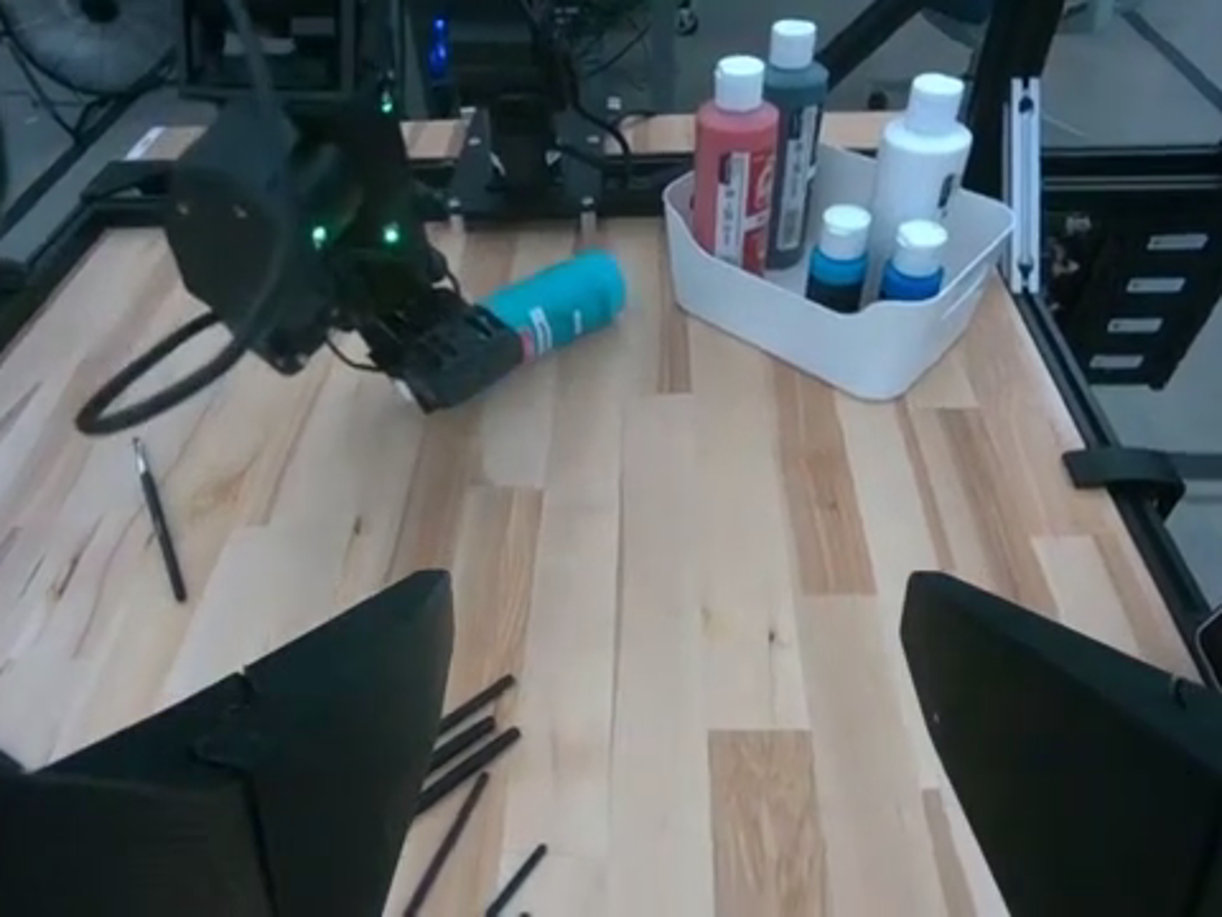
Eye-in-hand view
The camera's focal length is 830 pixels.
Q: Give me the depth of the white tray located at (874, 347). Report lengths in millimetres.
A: Depth: 486 millimetres.
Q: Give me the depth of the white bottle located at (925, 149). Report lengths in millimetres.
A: Depth: 452 millimetres.
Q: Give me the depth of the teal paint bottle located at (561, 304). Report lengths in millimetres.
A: Depth: 524 millimetres.
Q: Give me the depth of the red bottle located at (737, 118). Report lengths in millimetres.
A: Depth: 483 millimetres.
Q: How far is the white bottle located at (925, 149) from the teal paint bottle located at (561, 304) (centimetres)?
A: Approximately 22.9 centimetres.
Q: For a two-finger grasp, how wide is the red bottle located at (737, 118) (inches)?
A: Probably around 1.8 inches.
